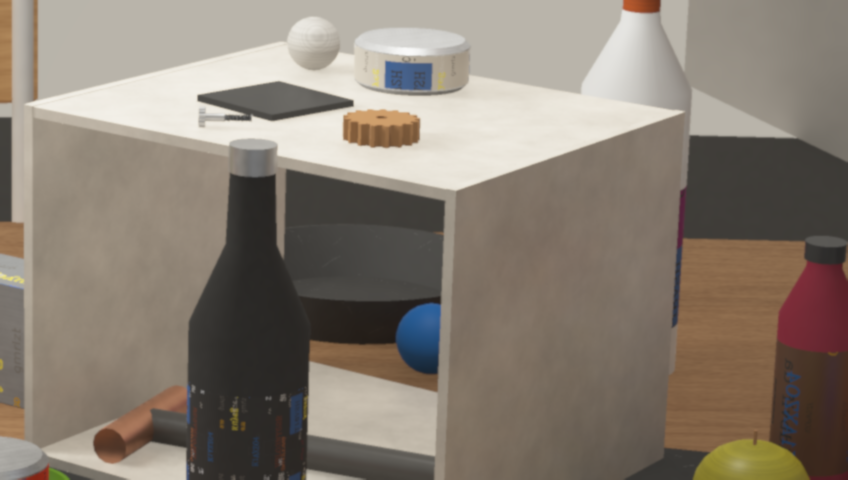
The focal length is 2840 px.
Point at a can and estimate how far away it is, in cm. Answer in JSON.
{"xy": [411, 61], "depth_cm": 205.3}
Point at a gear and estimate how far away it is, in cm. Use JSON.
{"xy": [381, 128], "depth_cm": 190.4}
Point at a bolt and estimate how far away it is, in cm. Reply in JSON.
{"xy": [219, 117], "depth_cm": 194.0}
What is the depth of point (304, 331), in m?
1.759
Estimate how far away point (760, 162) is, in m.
6.404
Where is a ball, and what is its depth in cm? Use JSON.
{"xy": [420, 338], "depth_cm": 225.6}
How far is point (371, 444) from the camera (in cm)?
209.5
